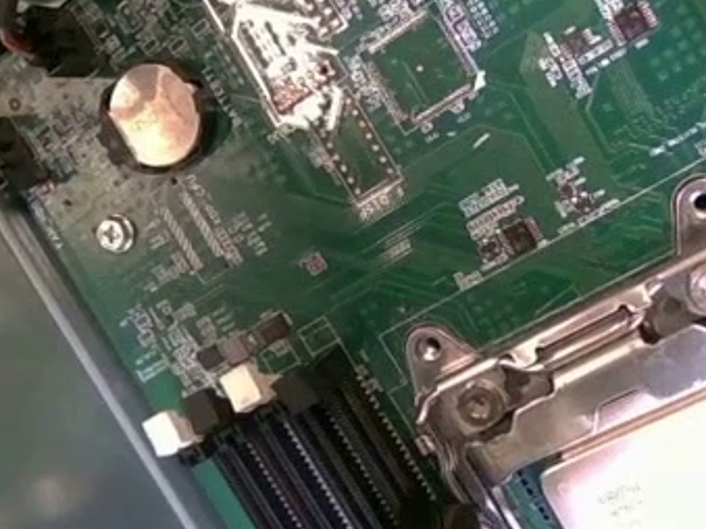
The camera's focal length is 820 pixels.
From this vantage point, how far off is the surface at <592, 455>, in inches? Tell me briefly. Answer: The distance from the camera to the surface at <592, 455> is 5.8 inches.
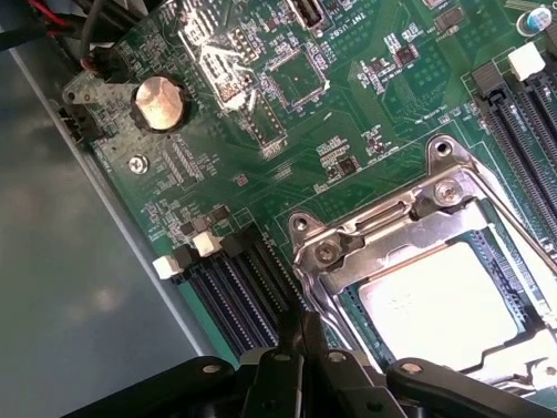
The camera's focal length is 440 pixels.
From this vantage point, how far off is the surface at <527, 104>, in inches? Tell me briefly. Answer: The distance from the camera to the surface at <527, 104> is 5.2 inches.
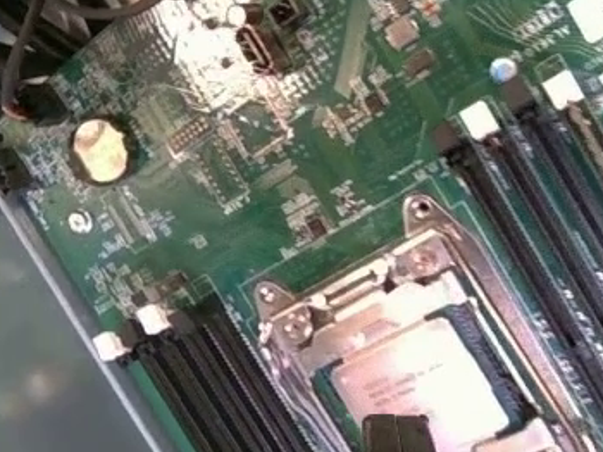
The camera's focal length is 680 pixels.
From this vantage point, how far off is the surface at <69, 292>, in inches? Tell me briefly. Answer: The distance from the camera to the surface at <69, 292> is 9.4 inches.
